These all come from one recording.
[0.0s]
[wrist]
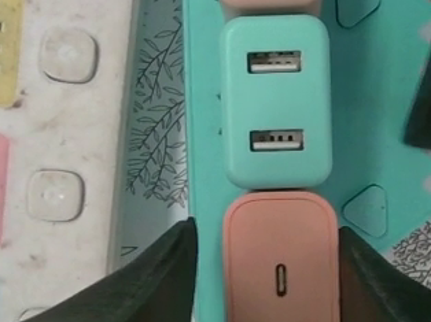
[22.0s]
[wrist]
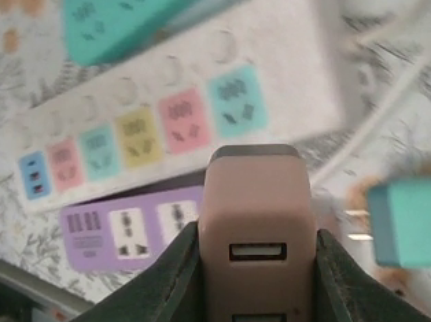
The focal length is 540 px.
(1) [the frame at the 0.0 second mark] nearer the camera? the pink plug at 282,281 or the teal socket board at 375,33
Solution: The pink plug
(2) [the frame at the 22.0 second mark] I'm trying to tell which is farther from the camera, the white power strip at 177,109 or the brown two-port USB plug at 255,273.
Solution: The white power strip
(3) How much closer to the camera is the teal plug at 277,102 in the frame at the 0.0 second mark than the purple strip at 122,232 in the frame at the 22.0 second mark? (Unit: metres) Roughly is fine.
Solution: 0.24 metres
